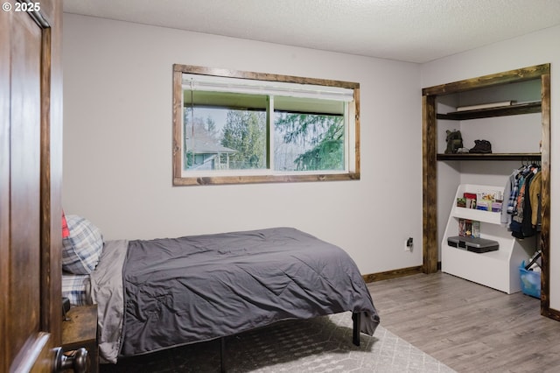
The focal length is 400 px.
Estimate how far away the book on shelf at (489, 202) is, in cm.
477.0
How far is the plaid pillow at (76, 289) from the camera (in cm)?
229.3
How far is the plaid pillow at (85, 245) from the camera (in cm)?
246.9
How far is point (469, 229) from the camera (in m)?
5.055
